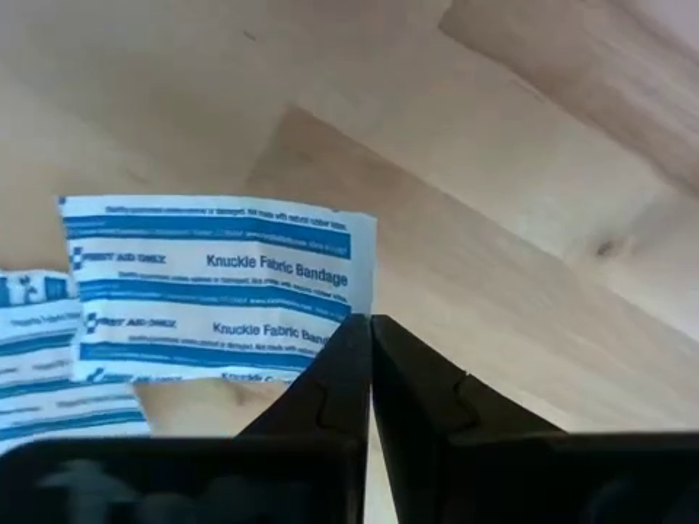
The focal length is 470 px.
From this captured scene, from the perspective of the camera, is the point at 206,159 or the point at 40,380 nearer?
the point at 206,159

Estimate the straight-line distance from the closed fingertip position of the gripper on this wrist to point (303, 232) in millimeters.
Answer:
35

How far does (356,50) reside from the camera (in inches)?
4.13

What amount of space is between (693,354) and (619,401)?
2.7 cm

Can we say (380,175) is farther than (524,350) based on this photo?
No

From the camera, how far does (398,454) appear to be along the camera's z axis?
8.5 cm

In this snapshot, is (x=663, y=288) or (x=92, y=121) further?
(x=663, y=288)

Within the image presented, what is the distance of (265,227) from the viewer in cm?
12.2

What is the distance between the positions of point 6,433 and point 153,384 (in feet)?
0.169

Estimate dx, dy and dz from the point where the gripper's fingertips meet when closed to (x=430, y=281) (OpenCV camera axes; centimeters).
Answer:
(1.6, -1.3, 2.7)

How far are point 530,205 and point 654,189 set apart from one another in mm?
32

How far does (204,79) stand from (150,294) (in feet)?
0.198

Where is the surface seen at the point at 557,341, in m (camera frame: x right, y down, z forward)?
(0.064, 0.025, 0.149)

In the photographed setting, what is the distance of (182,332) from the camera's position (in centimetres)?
13.5

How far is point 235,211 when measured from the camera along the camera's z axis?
121 millimetres

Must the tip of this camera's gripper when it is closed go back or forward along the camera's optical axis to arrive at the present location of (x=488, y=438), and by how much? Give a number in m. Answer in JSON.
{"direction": "back", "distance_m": 0.052}

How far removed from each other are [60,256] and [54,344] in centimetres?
2.9

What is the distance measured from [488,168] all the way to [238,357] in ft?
0.284

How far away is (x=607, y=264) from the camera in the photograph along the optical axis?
0.443 ft

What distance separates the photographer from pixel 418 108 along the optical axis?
0.366 ft

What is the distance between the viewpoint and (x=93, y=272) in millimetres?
128

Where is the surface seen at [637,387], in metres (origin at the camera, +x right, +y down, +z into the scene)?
(0.096, 0.042, 0.160)

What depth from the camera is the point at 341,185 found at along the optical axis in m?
0.121

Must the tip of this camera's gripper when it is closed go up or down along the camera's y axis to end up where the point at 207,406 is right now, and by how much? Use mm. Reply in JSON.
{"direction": "down", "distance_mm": 31}

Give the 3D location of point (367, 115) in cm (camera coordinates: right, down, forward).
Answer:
(0.4, -3.5, 11.2)
